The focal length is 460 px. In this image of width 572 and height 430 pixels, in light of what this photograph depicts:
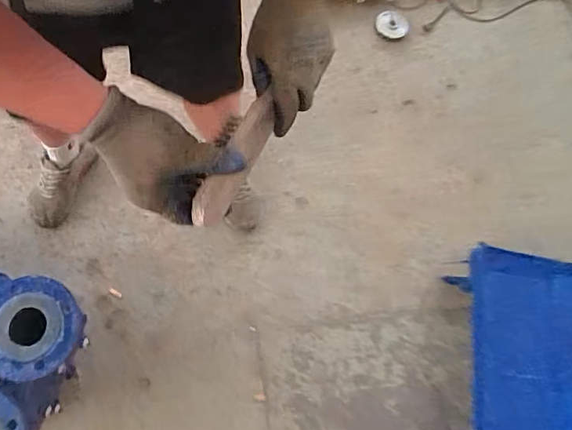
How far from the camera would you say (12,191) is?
48.84 inches

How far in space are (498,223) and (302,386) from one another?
2.561 feet

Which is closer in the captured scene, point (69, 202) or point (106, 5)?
point (106, 5)

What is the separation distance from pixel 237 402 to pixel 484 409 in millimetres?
565

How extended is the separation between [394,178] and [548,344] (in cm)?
55.4

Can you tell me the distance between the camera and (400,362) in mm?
1287

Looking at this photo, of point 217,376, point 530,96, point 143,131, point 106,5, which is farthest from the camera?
point 530,96

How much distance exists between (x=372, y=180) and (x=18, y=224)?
1.04 meters

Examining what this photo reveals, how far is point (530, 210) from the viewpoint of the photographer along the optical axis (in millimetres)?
1585

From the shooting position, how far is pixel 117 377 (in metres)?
1.18

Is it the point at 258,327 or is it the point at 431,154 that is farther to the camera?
the point at 431,154

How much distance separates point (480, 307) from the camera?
1174mm

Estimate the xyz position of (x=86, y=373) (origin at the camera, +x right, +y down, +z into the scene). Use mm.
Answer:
(-514, 400, 1176)

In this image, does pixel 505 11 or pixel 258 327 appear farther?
pixel 505 11

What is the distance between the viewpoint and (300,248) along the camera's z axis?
133.8cm

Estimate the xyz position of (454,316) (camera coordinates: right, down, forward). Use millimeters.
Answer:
(440, 262, 1325)

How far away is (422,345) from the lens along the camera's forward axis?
1.29 metres

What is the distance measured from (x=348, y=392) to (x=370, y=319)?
19.6 centimetres

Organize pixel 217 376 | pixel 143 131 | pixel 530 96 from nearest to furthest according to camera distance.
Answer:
pixel 143 131 → pixel 217 376 → pixel 530 96

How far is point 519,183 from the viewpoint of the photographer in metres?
1.60

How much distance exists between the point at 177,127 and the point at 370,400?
106.2 centimetres

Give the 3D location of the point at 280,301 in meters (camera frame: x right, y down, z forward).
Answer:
(-0.021, 0.228, 1.282)

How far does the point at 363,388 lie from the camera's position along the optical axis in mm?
1270
